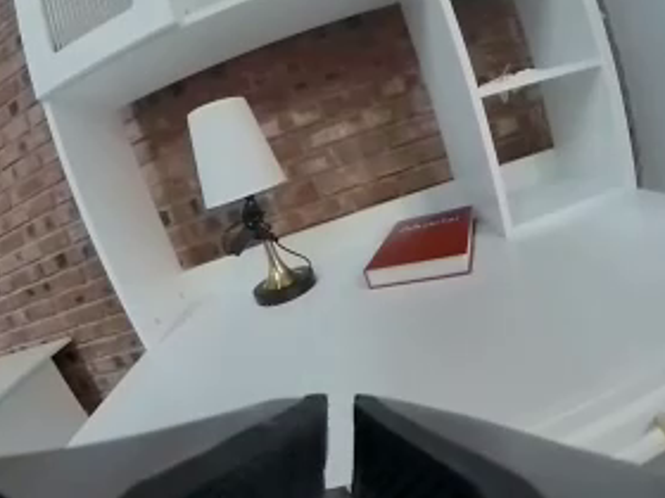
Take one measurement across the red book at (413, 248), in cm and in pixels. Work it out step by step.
Real span ≈ 17.5 cm
Edges: (374, 254), (473, 239)
Apparent span = sqrt((473 - 374)^2 + (254 - 239)^2) = 100 px
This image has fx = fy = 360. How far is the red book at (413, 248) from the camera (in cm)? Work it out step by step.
Distance = focal length * real span / apparent span = 360 * 17.5 / 100 = 63.0 cm
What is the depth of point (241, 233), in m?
0.66
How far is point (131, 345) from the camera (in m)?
0.97
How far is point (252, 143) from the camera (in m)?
0.61
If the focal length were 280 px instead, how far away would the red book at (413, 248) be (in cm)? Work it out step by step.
Distance = focal length * real span / apparent span = 280 * 17.5 / 100 = 49.0 cm
